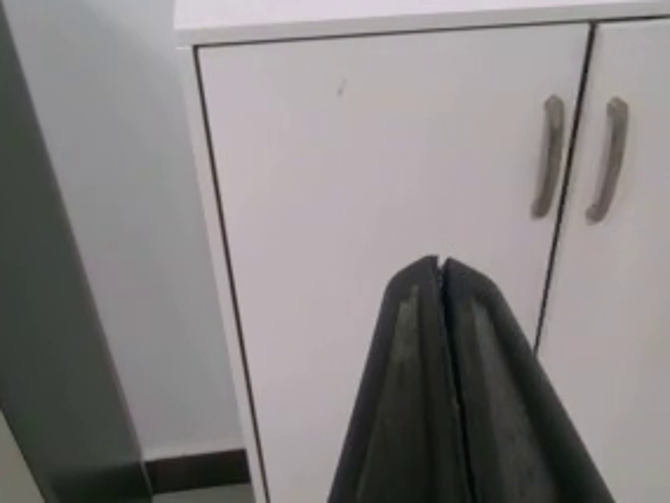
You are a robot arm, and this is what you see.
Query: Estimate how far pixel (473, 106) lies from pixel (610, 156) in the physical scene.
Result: 0.109 meters
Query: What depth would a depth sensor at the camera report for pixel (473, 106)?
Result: 0.511 meters
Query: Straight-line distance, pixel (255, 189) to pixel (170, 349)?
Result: 0.463 meters
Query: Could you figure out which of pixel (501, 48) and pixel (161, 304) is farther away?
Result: pixel (161, 304)
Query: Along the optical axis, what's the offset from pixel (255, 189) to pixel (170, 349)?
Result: 0.410 meters
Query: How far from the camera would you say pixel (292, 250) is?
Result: 0.557 meters
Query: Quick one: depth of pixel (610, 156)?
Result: 0.537 meters
